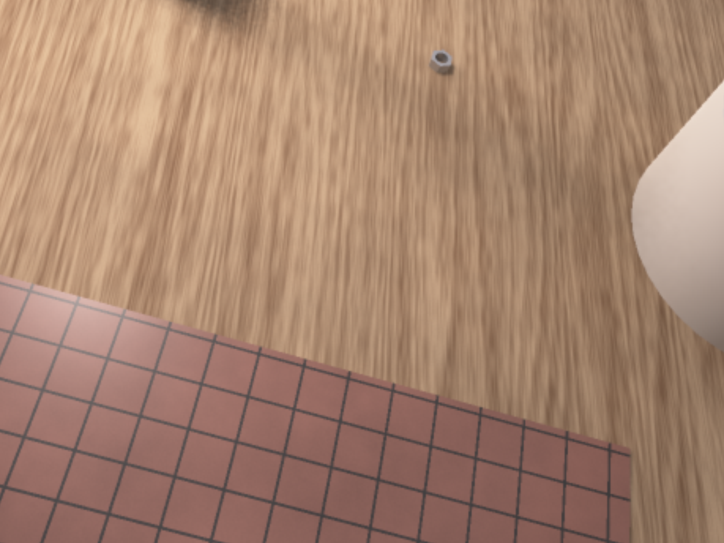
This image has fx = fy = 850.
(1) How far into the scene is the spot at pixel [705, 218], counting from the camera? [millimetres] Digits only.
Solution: 463
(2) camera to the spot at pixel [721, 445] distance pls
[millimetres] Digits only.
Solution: 470
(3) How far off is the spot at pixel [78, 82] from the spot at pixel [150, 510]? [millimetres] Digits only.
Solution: 249
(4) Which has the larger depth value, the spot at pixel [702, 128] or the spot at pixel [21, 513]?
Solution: spot at pixel [702, 128]
